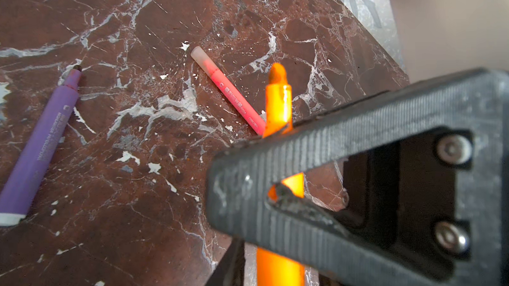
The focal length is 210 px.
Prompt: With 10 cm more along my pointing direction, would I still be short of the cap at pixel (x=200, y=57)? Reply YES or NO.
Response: YES

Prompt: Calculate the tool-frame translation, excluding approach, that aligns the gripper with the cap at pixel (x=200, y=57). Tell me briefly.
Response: You'd move 3.6 in left and 1.7 in up.

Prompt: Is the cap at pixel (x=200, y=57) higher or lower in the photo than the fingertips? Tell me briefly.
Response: In the photo, the cap at pixel (x=200, y=57) appears higher than the fingertips.

